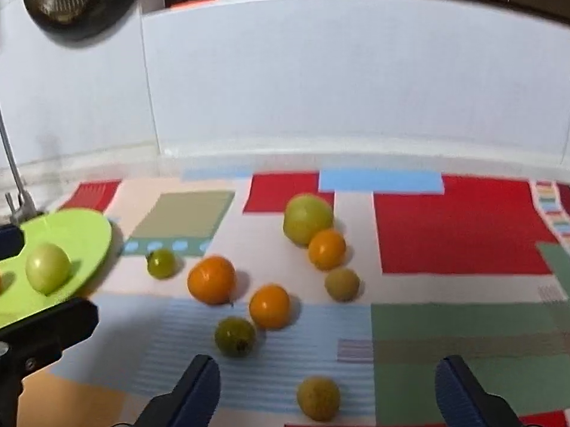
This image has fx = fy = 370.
<question>For a person standing opposite the camera and facing it, which side of the orange at column 210, row 282 is the faucet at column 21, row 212 on from their point of view, left or right?</question>
<answer>right</answer>
<question>Plotting raw top-origin pixel (x, y) centers on a standard y-up chart, which point sits nearer the chart's top, the faucet or the orange at column 210, row 282?</question>
<answer>the orange</answer>
<question>In the camera image, the faucet is absent from which side of the orange at column 210, row 282: left or right?</question>
<answer>right</answer>
<question>Using the usual image convention with the origin at the top-left corner, which has a greater row index: the faucet or the orange at column 210, row 282?</question>
<answer>the orange</answer>
